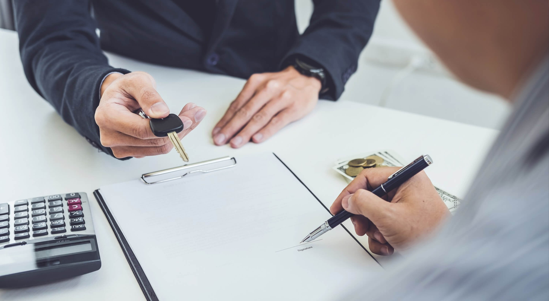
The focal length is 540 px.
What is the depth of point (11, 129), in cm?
65.5
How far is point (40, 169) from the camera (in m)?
0.585
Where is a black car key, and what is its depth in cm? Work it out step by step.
Position in the image: (169, 131)
Edge pixels: (141, 111), (188, 160)
Size in the image = √((188 − 141)² + (160 − 111)²) = 68 px
True size ≈ 6.3 cm
Depth = focal length × true size / size in the image = 540 × 6.3 / 68 = 50.0 cm
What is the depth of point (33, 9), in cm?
70.9
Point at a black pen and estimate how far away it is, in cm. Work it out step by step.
Position in the image: (377, 191)
Edge pixels: (301, 241), (430, 157)
Size in the image = √((430 − 301)² + (241 − 157)²) = 154 px
True size ≈ 14.2 cm
Depth = focal length × true size / size in the image = 540 × 14.2 / 154 = 49.8 cm
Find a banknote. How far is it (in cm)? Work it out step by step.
Position in the image: (392, 162)
Edge pixels: (340, 158), (460, 199)
Size in the image = √((460 − 340)² + (199 − 158)²) = 127 px
True size ≈ 14.7 cm
Depth = focal length × true size / size in the image = 540 × 14.7 / 127 = 62.5 cm
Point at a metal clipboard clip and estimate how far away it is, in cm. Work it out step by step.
Position in the image: (193, 168)
Edge pixels: (141, 178), (235, 160)
Size in the image = √((235 − 141)² + (178 − 160)²) = 96 px
True size ≈ 10.9 cm
Depth = focal length × true size / size in the image = 540 × 10.9 / 96 = 61.3 cm
